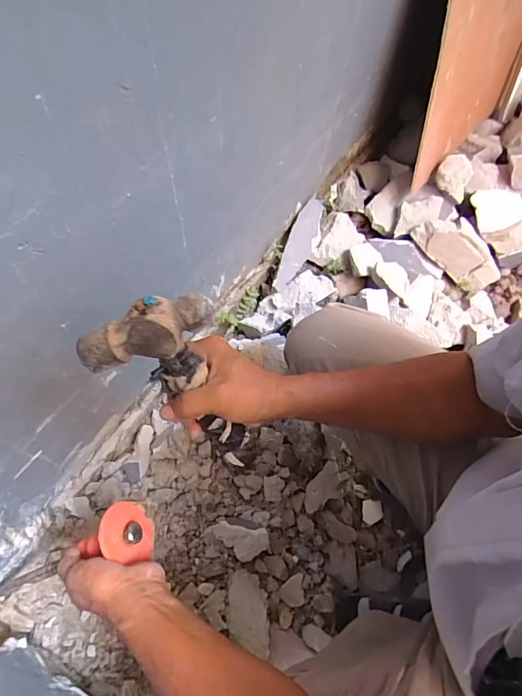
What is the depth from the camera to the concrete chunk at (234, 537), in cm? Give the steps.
Opposite edges: (219, 519), (260, 554)
Actual size parallel to the image plane ≈ 9.1 cm
Size in the image = √((260 − 219)² + (554 − 519)²) = 54 px
Focal length ≈ 410 px
Distance from the camera = focal length × actual size / size in the image = 410 × 9.1 / 54 = 69.1 cm
